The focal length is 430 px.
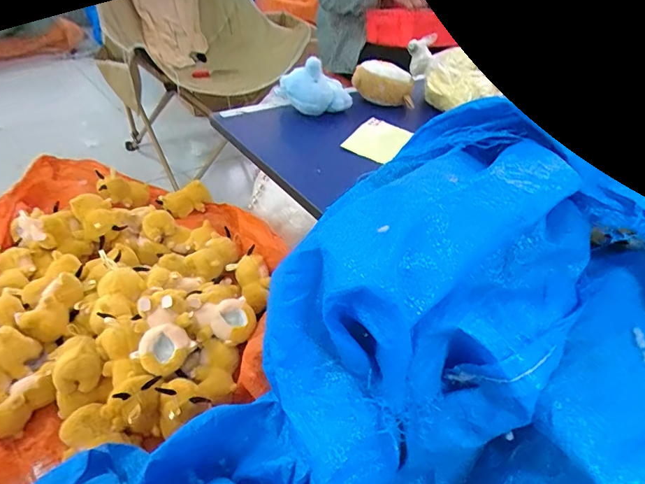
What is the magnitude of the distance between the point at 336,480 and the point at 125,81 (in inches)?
52.07

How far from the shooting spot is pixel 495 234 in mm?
313

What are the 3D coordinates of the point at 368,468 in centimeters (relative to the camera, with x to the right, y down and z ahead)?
(3.8, 18.5, 35.1)

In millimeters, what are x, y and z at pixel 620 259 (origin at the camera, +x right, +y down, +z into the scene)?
(307, 18, 447)

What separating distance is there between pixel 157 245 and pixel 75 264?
19.0 cm

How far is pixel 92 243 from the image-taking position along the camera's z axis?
1055 mm

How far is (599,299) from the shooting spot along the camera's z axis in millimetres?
402

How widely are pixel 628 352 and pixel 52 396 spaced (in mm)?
877

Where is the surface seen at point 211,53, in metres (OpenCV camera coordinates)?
(-0.390, -0.661, 1.512)

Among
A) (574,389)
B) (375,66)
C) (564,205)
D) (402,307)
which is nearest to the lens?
(402,307)

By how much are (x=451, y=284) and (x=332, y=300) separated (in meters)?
0.083

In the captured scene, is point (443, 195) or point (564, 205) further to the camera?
point (564, 205)

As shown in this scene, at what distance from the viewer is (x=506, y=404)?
343mm

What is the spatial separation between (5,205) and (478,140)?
1.029m

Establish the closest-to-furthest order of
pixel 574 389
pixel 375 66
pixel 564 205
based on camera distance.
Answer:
pixel 574 389 < pixel 564 205 < pixel 375 66

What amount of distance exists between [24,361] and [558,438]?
0.852m

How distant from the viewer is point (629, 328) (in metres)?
0.392

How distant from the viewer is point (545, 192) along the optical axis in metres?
0.332

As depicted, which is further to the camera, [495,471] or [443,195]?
[495,471]

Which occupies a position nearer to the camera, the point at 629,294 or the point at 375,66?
the point at 629,294

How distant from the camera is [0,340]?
749 mm

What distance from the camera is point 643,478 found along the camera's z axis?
0.971ft

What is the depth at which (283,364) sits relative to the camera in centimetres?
38.4
